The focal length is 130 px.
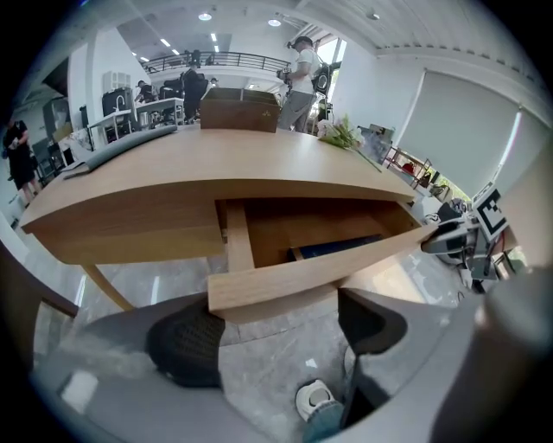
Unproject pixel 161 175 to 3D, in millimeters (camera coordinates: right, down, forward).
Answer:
(-82, -34, 69)

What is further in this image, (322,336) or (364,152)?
(364,152)

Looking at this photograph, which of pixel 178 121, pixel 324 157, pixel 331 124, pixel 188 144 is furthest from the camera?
pixel 178 121

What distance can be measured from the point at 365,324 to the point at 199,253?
211mm

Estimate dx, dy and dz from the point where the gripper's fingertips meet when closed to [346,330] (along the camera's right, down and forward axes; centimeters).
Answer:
(6.3, 5.7, -0.6)

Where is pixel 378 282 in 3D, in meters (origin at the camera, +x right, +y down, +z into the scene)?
(0.509, 0.295, 0.538)

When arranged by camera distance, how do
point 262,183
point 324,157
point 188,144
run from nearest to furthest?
point 262,183
point 188,144
point 324,157

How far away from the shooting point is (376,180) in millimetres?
164

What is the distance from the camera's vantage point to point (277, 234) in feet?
0.612

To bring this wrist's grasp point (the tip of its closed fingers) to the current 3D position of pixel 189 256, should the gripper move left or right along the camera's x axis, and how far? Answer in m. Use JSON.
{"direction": "left", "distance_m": 0.129}

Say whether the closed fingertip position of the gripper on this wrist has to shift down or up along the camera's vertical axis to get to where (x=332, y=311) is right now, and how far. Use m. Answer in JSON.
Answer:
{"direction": "down", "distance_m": 0.276}

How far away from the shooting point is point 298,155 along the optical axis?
15.5 centimetres

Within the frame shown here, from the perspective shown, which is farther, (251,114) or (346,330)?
(251,114)

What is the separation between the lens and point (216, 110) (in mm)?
222

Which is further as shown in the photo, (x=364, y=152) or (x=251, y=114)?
(x=364, y=152)

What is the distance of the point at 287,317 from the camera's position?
38.7 cm

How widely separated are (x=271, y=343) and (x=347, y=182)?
0.468 m

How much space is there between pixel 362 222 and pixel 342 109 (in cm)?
369.0

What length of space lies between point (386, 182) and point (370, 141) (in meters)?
2.298

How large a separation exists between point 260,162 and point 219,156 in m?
0.040

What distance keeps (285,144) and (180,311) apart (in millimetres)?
271

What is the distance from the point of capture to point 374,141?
156.5 cm

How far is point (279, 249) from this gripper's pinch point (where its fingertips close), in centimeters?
6.6

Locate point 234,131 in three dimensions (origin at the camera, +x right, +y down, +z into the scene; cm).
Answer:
(-9.8, -20.6, 24.2)

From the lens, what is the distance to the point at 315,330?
1.193ft

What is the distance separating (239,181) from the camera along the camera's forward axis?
0.081 metres

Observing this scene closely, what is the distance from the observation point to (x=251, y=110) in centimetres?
24.4
